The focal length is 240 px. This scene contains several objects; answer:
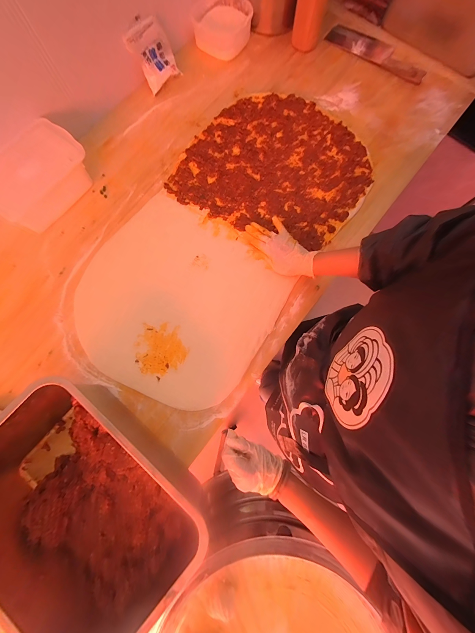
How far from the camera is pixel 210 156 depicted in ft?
2.294

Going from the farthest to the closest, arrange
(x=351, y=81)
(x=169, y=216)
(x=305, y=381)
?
(x=351, y=81) > (x=169, y=216) > (x=305, y=381)

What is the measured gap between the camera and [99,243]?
659mm

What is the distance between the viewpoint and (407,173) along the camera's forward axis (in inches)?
27.23

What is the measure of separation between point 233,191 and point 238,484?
68.0 centimetres

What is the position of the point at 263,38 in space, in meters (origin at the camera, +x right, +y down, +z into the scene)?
(0.093, -0.985, 0.866)

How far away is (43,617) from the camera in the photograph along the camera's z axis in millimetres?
393

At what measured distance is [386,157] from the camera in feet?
2.320

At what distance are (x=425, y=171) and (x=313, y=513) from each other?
1.343 meters

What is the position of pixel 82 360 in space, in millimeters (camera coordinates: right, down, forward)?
(-372, 105, 588)

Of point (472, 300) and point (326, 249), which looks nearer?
point (472, 300)

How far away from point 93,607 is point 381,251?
31.01 inches

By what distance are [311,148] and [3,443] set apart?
1.001m

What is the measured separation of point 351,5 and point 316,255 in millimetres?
1245

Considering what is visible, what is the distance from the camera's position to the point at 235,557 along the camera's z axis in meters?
0.500

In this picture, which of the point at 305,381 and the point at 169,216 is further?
the point at 169,216

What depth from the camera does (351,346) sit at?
314 millimetres

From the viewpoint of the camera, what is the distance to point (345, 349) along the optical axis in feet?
1.067

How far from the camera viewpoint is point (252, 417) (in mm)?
1374

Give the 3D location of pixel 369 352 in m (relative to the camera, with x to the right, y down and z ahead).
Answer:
(0.147, 0.040, 0.272)

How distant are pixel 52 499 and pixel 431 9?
1.834m

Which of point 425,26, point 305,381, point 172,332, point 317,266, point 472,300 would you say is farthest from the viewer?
point 425,26

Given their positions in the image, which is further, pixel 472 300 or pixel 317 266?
pixel 317 266
